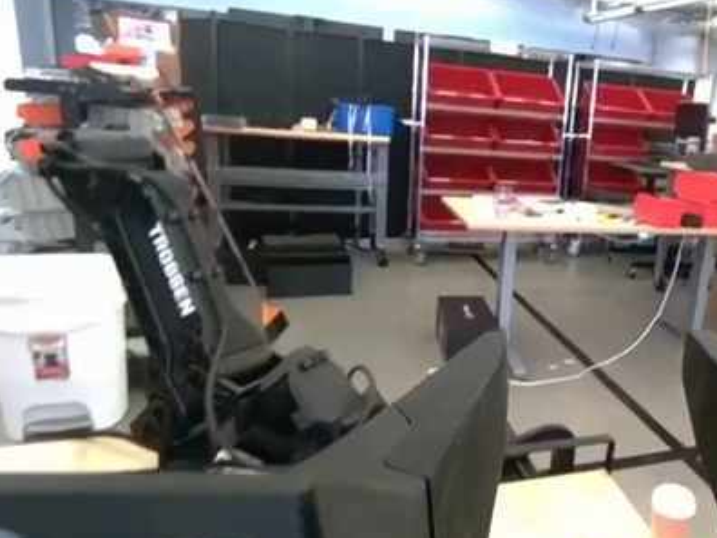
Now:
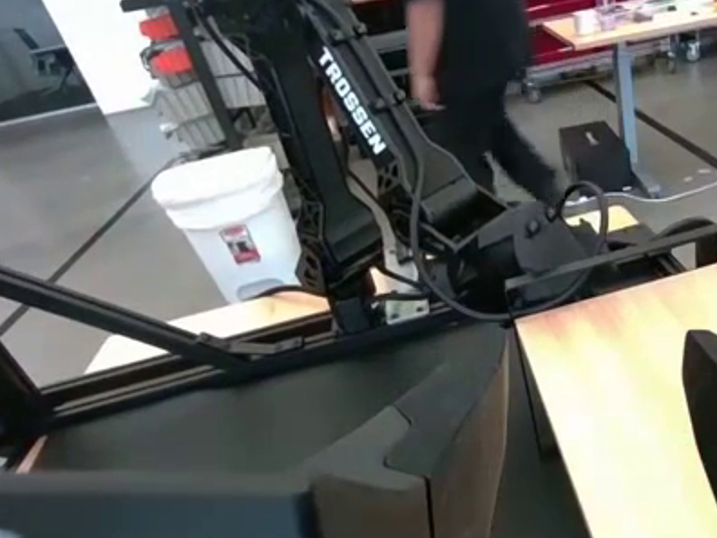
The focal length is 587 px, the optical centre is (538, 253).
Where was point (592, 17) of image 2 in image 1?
[489, 203]
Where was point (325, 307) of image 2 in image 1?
[152, 463]
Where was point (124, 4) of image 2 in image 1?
[8, 83]
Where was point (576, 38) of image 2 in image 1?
[470, 219]
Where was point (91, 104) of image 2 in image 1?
out of view
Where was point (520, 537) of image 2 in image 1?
out of view
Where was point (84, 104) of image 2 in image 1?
out of view
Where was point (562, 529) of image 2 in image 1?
out of view
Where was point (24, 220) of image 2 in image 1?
out of view
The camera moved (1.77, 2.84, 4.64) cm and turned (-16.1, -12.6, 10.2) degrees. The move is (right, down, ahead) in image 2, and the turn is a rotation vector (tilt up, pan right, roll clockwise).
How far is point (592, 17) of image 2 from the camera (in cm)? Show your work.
In image 1: (489, 203)
Lens distortion: small
Corrected for the turn = (489, 203) rotated by (16.1, 12.6, -10.2) degrees = (596, 26)
Disparity in y = 26 - 17 = 9 px, too small to triangulate
Depth ≈ 266.0 cm
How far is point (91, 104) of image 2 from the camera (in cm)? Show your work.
In image 1: out of view, so can't triangulate
Depth ≈ 512.2 cm
